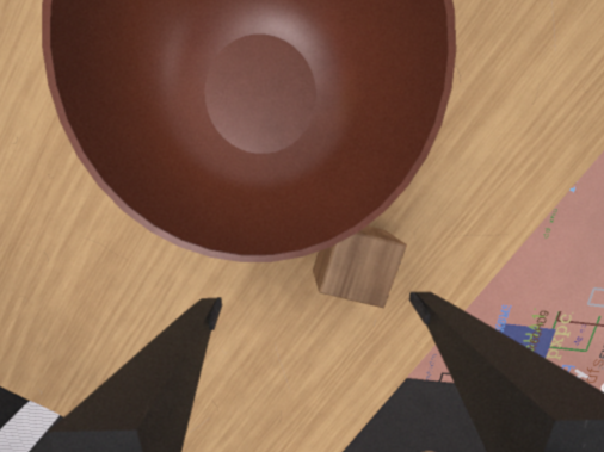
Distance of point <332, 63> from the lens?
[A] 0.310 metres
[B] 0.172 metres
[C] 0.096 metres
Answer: B
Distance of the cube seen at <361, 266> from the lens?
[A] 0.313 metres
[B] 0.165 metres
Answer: B
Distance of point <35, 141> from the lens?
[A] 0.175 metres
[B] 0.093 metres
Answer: A
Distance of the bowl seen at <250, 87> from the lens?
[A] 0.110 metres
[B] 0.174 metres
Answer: B
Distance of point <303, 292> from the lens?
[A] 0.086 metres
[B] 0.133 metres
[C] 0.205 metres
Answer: C
